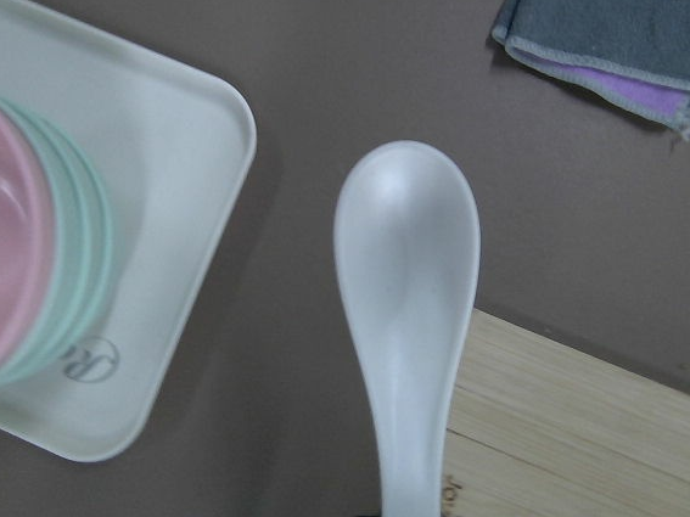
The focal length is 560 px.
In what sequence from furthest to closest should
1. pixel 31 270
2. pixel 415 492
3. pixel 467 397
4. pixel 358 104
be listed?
pixel 358 104 → pixel 467 397 → pixel 31 270 → pixel 415 492

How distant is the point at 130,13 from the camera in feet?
1.11

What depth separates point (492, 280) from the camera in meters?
0.32

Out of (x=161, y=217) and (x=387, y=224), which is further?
(x=161, y=217)

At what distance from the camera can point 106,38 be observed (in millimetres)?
334

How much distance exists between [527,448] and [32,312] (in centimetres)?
24.6

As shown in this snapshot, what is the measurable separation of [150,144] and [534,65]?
0.745 feet

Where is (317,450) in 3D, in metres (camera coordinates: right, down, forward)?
(-0.016, 0.108, 0.320)

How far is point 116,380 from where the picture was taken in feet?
1.07

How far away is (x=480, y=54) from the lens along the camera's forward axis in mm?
326

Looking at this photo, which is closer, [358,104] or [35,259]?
[35,259]

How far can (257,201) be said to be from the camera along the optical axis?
1.076 ft

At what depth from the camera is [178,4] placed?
1.104ft

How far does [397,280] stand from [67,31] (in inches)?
11.57

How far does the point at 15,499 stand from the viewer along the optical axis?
32.9 centimetres

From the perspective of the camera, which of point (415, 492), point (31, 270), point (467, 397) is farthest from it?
point (467, 397)

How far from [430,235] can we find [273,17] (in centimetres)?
23.4

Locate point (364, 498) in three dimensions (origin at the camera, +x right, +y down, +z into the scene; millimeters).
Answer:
(11, 134, 317)

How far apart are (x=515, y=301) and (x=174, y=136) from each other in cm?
21.9

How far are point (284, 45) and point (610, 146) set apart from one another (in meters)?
0.20

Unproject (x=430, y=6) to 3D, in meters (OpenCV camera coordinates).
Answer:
(0.050, -0.149, 0.329)

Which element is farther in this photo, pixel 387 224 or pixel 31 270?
pixel 31 270

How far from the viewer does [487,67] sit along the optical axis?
325mm
